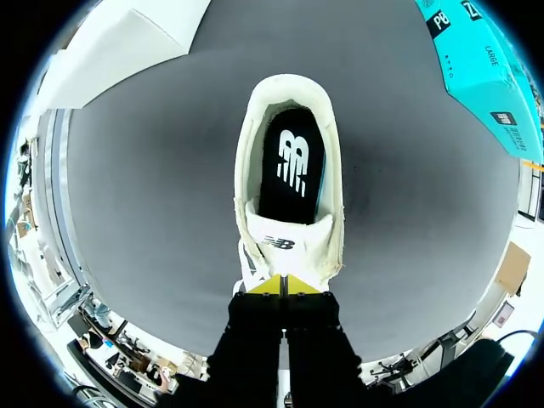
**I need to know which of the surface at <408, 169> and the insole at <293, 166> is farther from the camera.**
The surface at <408, 169>

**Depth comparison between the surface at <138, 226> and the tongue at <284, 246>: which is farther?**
The surface at <138, 226>

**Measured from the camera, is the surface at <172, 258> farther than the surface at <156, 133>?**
Yes

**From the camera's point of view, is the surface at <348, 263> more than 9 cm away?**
Yes

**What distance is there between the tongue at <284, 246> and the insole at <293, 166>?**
7.8 cm

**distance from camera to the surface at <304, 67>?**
16.3 cm

